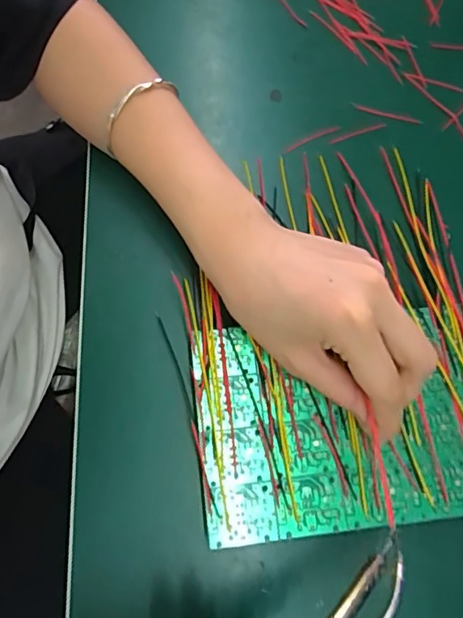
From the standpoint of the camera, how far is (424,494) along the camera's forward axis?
302 millimetres

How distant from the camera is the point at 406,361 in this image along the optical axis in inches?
10.39

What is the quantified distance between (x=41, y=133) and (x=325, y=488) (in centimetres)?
44.3

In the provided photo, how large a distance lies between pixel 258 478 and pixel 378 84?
0.265 metres

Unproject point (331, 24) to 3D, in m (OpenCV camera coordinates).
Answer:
(0.078, -0.217, 0.346)

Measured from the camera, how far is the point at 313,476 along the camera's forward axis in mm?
298

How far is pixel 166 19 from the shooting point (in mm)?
354

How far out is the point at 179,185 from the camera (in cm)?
26.4

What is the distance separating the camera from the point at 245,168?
326mm

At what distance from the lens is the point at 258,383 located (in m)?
0.300

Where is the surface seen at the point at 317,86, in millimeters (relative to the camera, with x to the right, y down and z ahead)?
(63, -163, 339)

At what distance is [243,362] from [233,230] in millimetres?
77

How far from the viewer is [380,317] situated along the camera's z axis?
0.251 metres

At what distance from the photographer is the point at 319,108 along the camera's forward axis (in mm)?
338

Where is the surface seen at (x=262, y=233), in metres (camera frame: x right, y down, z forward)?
(0.017, -0.044, 0.270)

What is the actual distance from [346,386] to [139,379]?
126mm

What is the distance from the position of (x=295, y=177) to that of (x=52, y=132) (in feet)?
1.073

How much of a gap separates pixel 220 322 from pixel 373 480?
111 millimetres
